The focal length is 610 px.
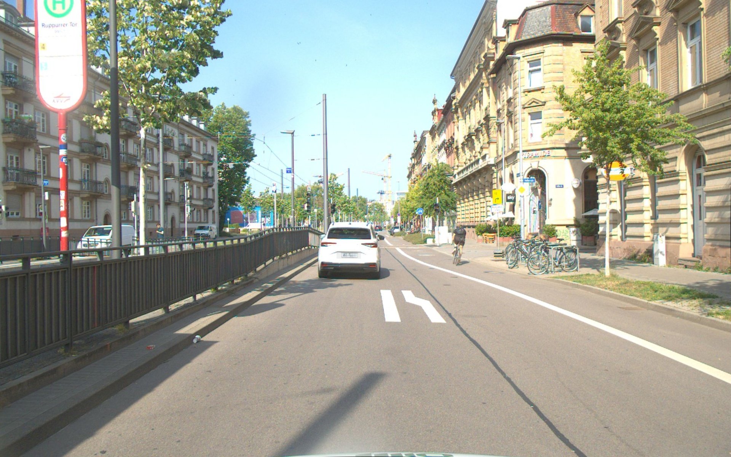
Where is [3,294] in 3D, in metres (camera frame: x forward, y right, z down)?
(4.88, -2.92, 0.53)

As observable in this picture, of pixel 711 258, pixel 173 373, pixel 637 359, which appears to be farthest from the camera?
pixel 711 258

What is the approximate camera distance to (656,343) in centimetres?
842

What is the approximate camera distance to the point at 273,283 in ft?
48.2

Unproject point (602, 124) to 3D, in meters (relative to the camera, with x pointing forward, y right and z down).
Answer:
(16.50, 6.19, -2.56)

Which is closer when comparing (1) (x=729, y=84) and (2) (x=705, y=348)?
(2) (x=705, y=348)

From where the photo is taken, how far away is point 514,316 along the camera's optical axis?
35.3 ft

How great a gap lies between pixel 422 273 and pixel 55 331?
15246 mm

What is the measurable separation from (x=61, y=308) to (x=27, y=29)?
2641 millimetres

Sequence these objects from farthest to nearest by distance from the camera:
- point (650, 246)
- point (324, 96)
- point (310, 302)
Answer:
point (324, 96), point (650, 246), point (310, 302)

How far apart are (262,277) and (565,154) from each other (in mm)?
30255

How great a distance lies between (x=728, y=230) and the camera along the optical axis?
17.3 metres

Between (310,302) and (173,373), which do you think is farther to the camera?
(310,302)

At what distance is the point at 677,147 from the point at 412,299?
1228 centimetres

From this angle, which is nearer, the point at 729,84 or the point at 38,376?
the point at 38,376

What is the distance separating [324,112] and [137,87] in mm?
32676

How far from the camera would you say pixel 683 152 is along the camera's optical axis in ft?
64.6

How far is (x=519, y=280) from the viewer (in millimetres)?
18050

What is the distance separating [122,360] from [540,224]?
34.9 m

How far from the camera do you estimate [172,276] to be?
29.8 ft

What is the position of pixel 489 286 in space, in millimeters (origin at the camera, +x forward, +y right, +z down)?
(16113, 3083, 1546)

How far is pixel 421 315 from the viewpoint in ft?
35.0

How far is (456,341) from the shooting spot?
8331 millimetres
